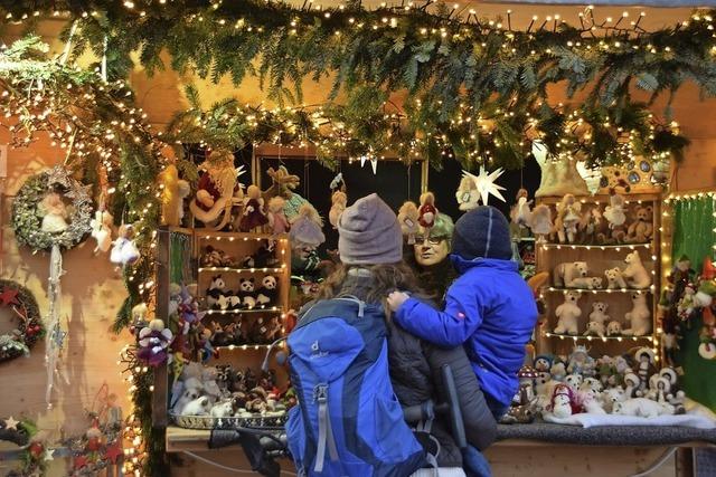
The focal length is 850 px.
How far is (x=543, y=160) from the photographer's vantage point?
212 inches

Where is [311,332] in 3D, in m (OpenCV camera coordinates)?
(-0.14, 0.28, 2.50)

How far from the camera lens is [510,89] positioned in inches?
147

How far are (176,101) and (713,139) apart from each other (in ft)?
10.7

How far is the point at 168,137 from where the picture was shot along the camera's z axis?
442 centimetres

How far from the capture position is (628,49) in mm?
3648

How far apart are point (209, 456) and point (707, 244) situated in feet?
10.1

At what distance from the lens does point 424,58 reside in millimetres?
3656

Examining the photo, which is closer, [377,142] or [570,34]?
[570,34]

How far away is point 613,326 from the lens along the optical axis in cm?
546

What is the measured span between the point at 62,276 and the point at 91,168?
0.62 m

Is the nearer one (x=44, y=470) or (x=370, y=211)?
(x=370, y=211)

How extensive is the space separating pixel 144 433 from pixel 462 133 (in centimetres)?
240

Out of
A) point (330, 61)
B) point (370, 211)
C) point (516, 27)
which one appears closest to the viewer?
point (370, 211)

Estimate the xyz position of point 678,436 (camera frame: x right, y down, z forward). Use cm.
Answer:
(167, 103, 442)

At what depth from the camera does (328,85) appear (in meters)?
5.14

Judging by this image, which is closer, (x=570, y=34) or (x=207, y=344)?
(x=570, y=34)

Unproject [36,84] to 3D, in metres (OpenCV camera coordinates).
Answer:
(-1.49, -0.71, 3.93)

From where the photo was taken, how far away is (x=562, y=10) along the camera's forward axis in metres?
4.19

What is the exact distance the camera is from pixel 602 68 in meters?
3.70

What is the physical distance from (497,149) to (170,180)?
187 centimetres

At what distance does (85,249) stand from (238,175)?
1138mm

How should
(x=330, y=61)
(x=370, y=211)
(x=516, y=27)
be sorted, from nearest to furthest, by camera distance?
(x=370, y=211), (x=330, y=61), (x=516, y=27)
